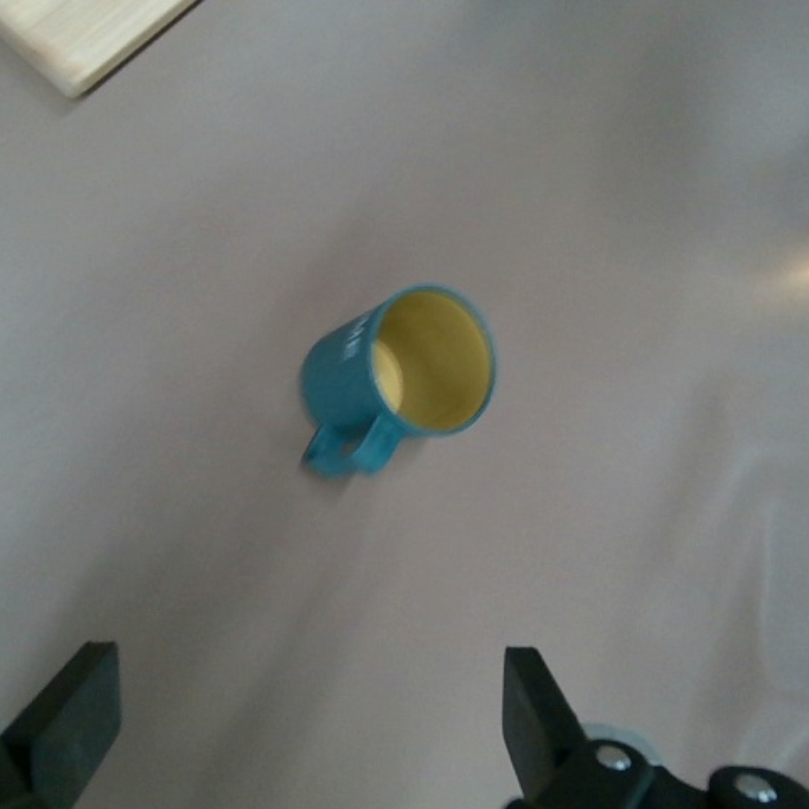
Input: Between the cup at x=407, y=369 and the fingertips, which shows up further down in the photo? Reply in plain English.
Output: In the photo, the fingertips appear further down.
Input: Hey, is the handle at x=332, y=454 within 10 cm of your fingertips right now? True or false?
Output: False.
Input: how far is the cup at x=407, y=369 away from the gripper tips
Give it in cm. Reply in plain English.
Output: About 26.5 cm straight-line.
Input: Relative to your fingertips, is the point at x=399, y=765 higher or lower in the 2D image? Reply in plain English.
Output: The point at x=399, y=765 is lower in the 2D image.
